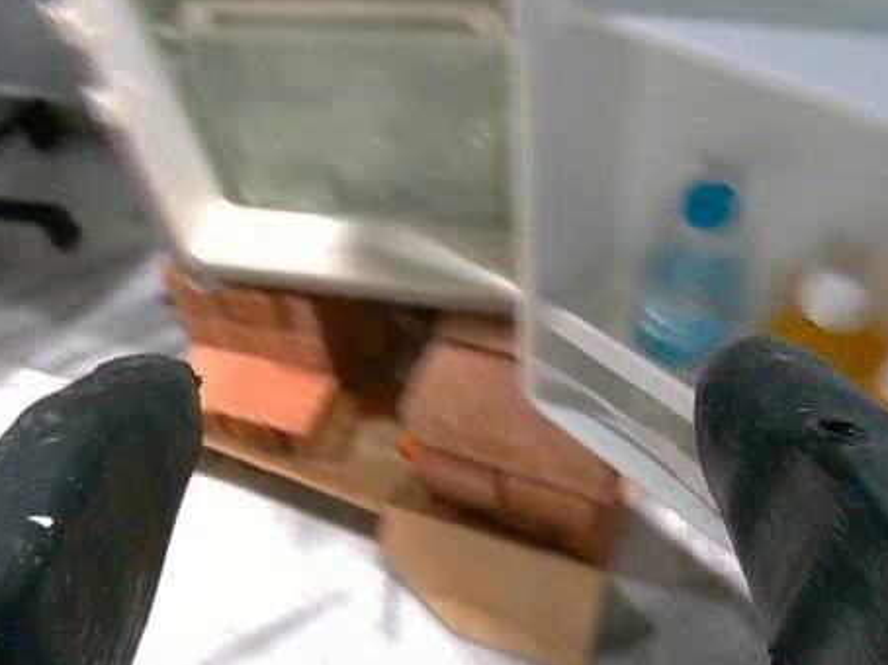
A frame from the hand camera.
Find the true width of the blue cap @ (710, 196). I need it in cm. Roughly 2.6 centimetres.
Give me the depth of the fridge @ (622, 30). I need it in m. Roughly 0.383 metres.
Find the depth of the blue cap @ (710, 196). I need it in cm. Roughly 44.4 centimetres.
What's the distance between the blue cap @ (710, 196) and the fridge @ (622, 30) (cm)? Roughly 11.4 centimetres.
